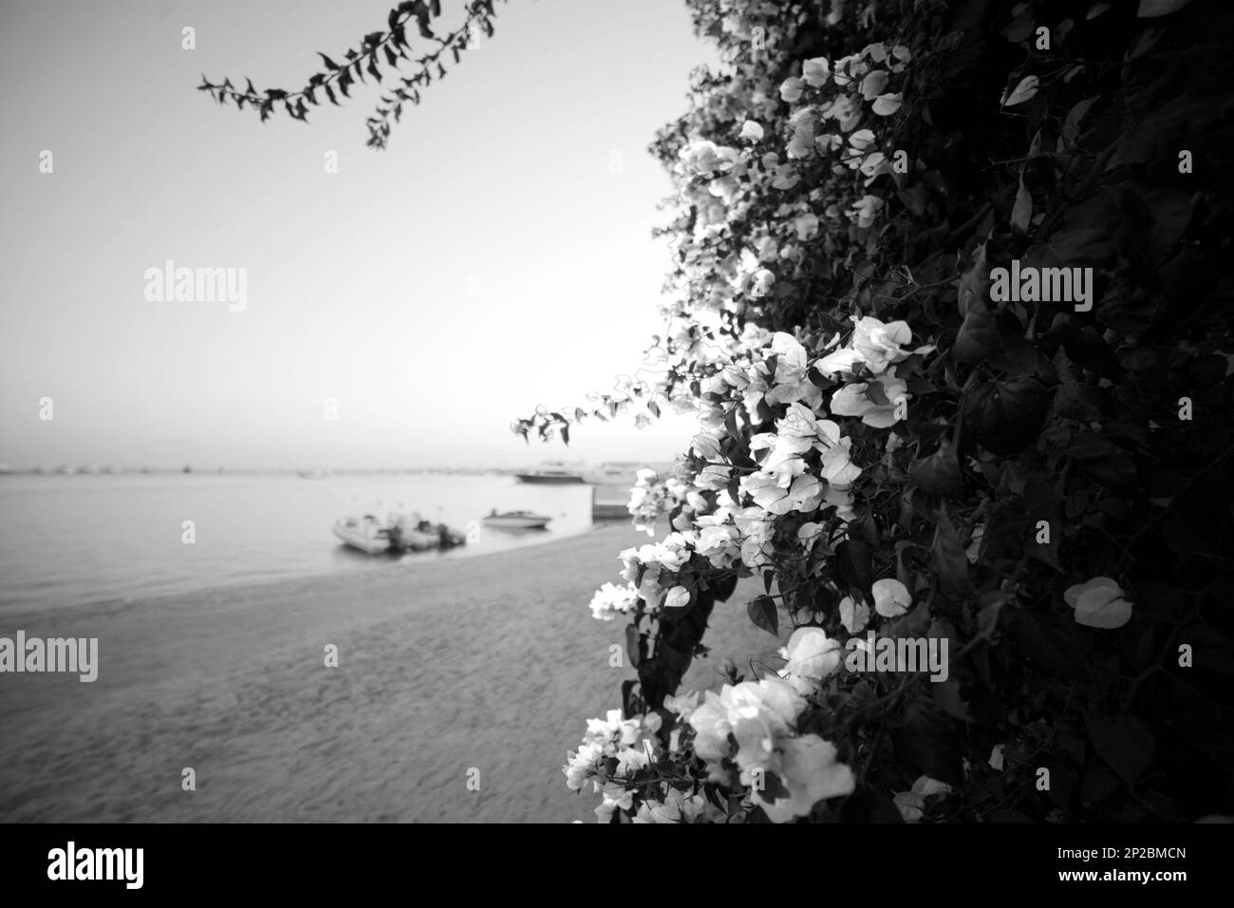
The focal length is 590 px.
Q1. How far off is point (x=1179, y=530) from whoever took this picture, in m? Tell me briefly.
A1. The depth of point (x=1179, y=530) is 0.566 meters.

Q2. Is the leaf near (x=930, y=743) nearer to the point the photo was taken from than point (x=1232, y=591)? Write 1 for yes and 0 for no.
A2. 1

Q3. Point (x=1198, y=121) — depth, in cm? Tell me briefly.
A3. Point (x=1198, y=121) lies at roughly 44.1 centimeters from the camera.

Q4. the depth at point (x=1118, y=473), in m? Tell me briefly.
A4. The distance between the lens and point (x=1118, y=473) is 0.535 meters.

